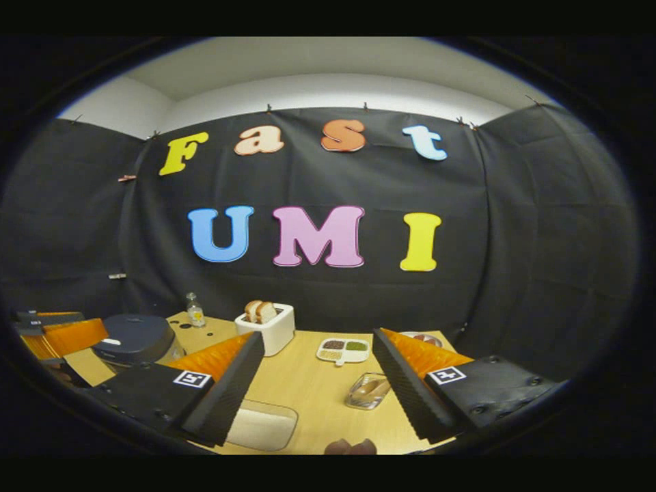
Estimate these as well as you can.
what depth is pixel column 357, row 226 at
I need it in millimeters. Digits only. 771
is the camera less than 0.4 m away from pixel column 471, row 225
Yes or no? no
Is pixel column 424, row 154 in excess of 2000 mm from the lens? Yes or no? no
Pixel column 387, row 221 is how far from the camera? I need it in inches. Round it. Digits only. 30
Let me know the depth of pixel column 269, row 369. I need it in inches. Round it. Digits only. 19
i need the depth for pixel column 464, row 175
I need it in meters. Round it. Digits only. 0.73
